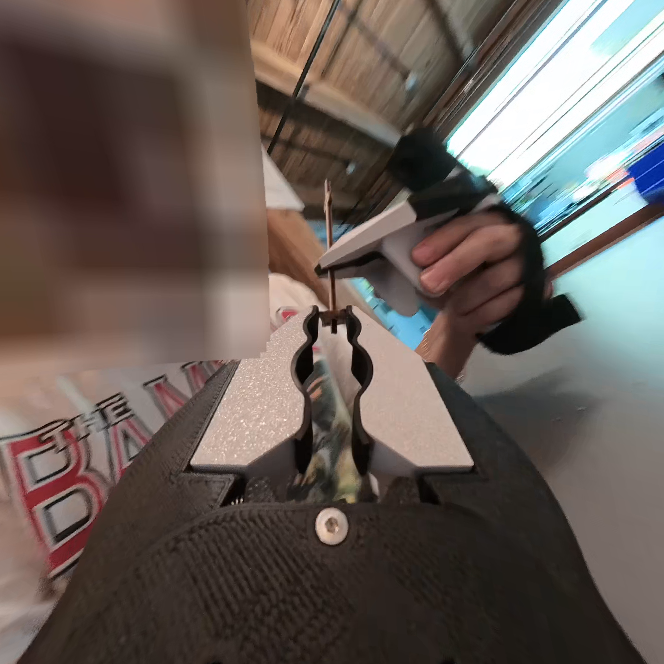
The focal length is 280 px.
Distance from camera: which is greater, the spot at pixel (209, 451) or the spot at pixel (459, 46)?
I think the spot at pixel (459, 46).
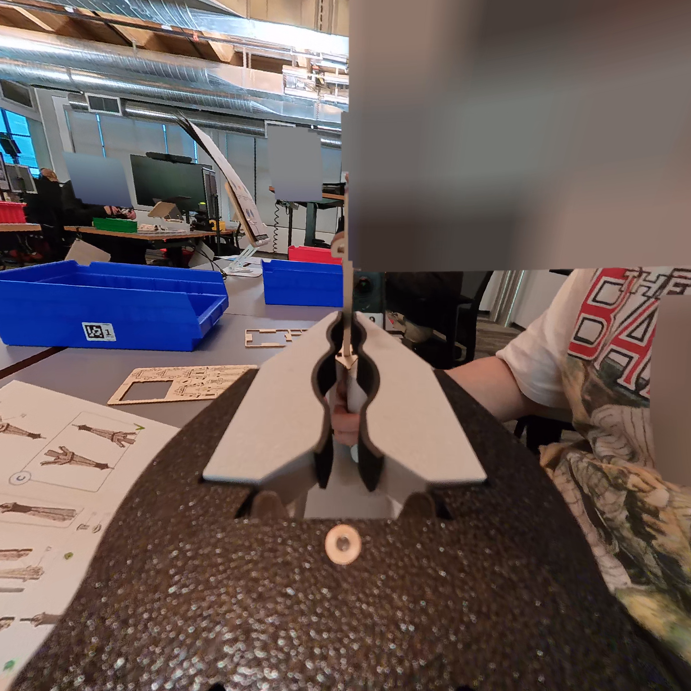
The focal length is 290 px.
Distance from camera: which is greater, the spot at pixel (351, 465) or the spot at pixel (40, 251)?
I think the spot at pixel (40, 251).
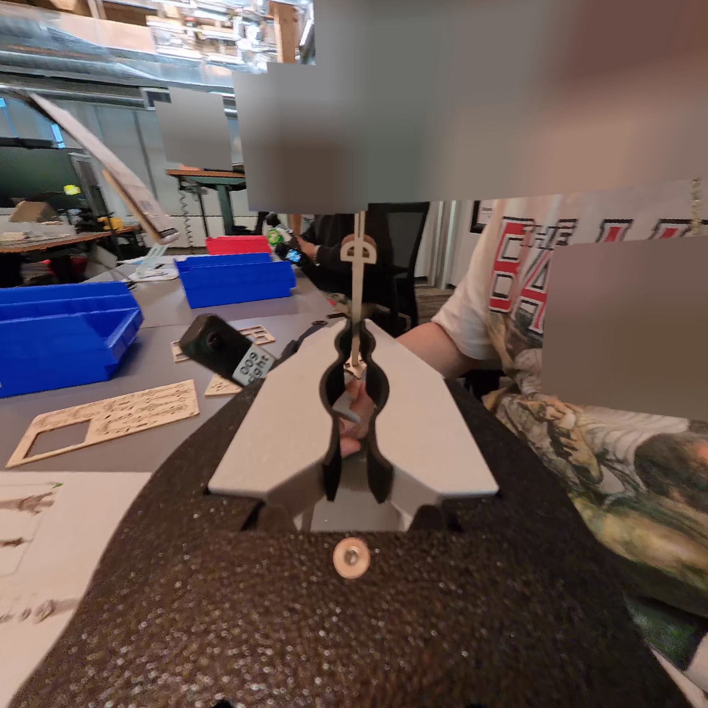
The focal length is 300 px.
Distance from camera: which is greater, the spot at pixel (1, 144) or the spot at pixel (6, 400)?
I think the spot at pixel (1, 144).
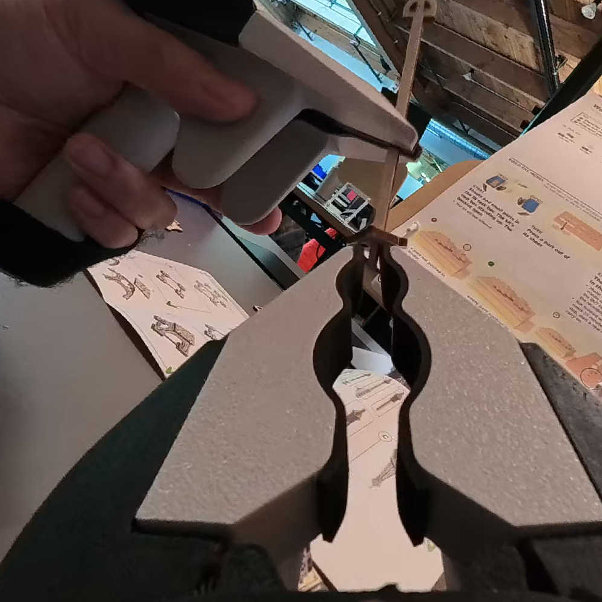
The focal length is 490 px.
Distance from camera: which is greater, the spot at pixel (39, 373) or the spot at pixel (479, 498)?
I think the spot at pixel (39, 373).
